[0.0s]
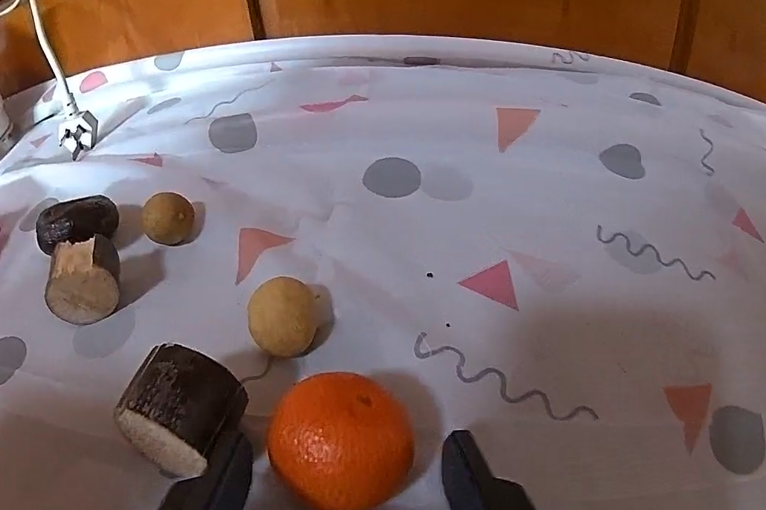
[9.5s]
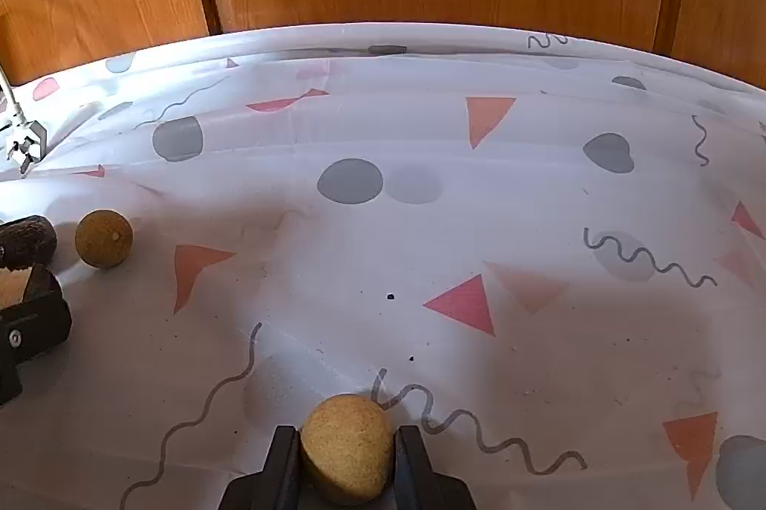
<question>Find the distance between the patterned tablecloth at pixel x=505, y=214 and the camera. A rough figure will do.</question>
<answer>Around 185 mm.</answer>
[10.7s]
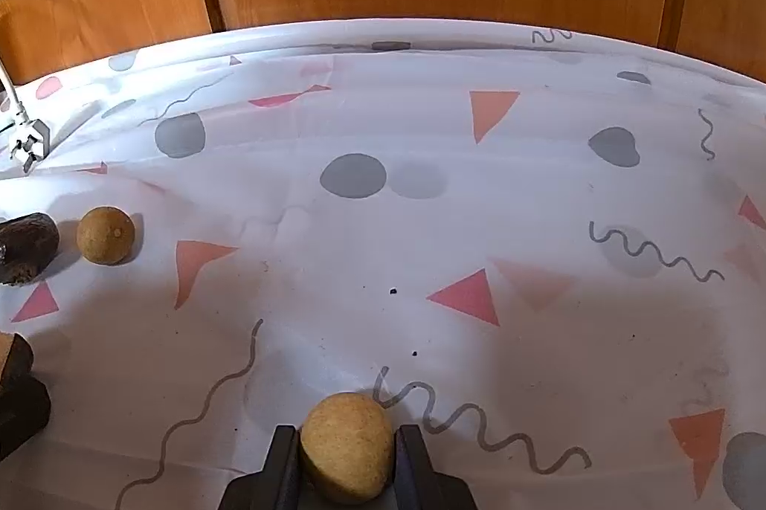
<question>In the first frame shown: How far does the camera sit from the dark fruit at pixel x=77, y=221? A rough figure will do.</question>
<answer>Around 189 mm.</answer>
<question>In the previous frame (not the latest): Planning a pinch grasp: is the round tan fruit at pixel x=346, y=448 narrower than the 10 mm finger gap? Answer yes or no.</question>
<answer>No.</answer>
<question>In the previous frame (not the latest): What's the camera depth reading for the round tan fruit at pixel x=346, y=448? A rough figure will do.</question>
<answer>Around 108 mm.</answer>
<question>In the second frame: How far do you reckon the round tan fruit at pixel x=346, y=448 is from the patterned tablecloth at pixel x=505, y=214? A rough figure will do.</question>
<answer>Around 128 mm.</answer>
